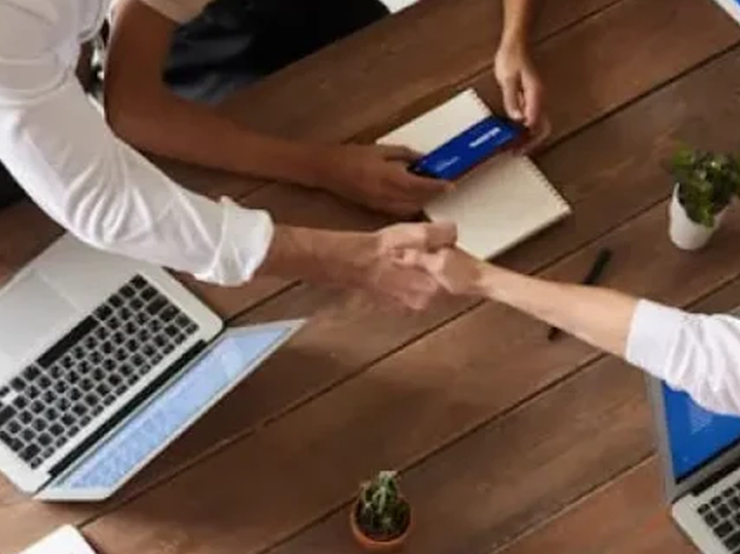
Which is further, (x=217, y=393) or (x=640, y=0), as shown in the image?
(x=640, y=0)

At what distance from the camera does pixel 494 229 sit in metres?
2.21

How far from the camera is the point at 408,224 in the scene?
2153 mm

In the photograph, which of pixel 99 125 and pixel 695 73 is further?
pixel 695 73

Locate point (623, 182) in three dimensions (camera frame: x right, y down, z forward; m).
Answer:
(0.35, -0.13, 2.26)

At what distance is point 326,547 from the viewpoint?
6.55 feet

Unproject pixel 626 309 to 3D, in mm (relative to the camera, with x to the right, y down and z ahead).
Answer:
(320, 40, 2041)

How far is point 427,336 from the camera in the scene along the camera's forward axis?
215 cm

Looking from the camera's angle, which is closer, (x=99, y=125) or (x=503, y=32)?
(x=99, y=125)

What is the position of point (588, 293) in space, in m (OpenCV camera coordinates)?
(0.28, 0.02, 2.08)

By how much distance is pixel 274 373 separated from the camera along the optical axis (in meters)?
2.12

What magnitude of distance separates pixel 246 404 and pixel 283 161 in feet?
1.14

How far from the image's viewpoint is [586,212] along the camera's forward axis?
2.24m

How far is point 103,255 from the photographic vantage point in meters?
2.15

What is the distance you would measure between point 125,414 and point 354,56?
2.14 feet

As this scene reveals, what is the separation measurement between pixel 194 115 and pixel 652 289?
0.66 metres

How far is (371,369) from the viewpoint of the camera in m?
2.12

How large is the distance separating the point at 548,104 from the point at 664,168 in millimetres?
190

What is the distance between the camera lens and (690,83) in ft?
7.68

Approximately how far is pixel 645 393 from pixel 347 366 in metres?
0.39

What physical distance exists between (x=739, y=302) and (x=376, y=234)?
495 millimetres
